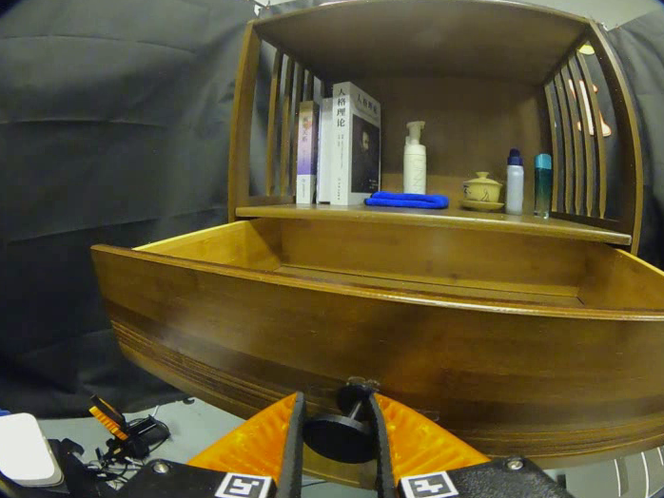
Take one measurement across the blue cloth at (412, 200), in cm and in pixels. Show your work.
Physical size ~ 14.4 cm
Edges: (368, 198), (448, 202)
Apparent size = sqrt((448 - 368)**2 + (202 - 198)**2) = 80 px
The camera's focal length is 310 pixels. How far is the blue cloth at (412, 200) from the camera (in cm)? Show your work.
Depth = focal length * physical size / apparent size = 310 * 14.4 / 80 = 55.8 cm
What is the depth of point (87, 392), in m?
0.699
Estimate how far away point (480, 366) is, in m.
0.120
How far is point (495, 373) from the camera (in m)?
0.119
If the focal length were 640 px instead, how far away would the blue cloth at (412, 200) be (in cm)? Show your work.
Depth = focal length * physical size / apparent size = 640 * 14.4 / 80 = 115.2 cm
